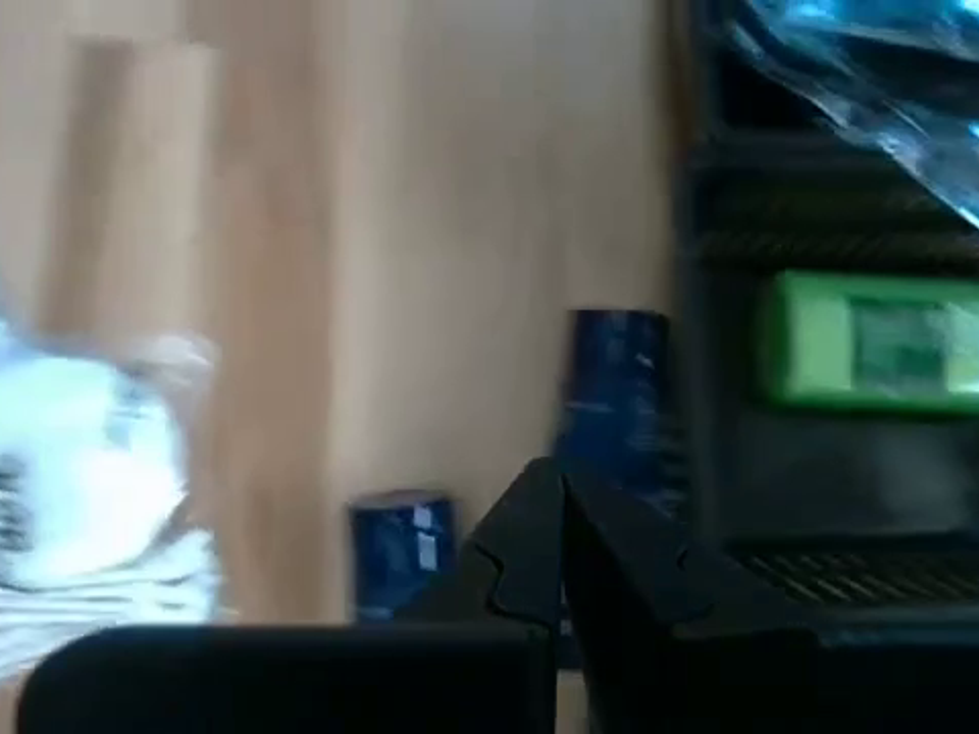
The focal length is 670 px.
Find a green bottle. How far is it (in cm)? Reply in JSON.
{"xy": [914, 345], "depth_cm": 17.9}
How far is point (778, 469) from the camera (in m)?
0.195
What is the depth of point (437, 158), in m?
0.210
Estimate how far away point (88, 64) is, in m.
0.210
